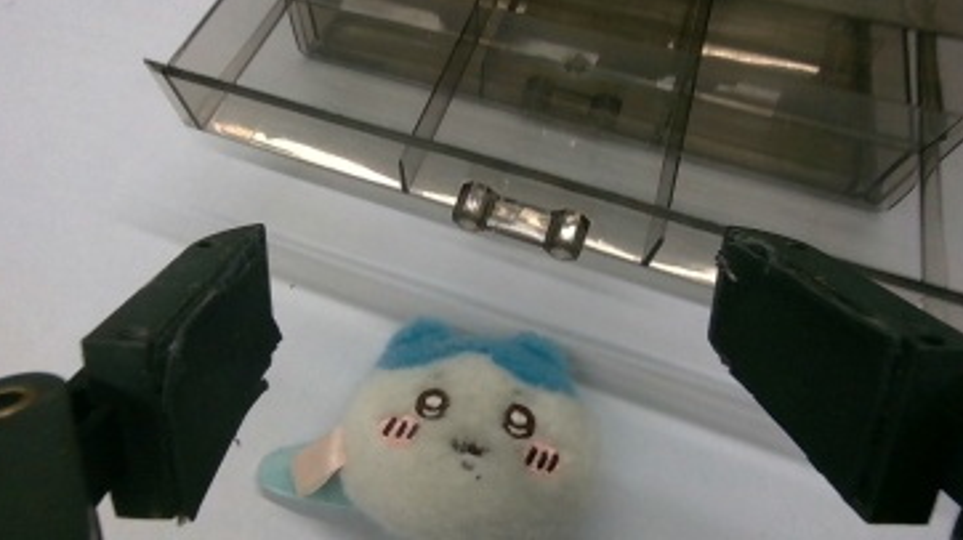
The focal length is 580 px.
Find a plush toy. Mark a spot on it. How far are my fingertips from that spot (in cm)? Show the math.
Where the fingertips would meet: pixel (485, 264), depth ≈ 11.2 cm
Plush toy: pixel (469, 426), depth ≈ 13.5 cm
Forward = object depth − fingertip depth = 13.5 − 11.2 = 2.3 cm
Right of the fingertips ≈ -0.2 cm
Down from the fingertips ≈ 4.0 cm
Total distance = √(forward² + right² + down²) = √(2.3² + (-0.2)² + 4.0²) = 4.6 cm
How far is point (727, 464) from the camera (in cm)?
16.1
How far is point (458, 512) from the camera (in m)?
0.127
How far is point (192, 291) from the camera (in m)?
0.072
